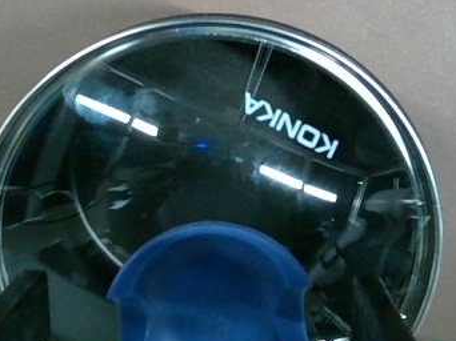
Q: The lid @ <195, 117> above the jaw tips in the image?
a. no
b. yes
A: b
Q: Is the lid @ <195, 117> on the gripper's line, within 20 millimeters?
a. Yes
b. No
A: b
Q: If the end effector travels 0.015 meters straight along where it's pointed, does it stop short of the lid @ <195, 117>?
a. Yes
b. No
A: a
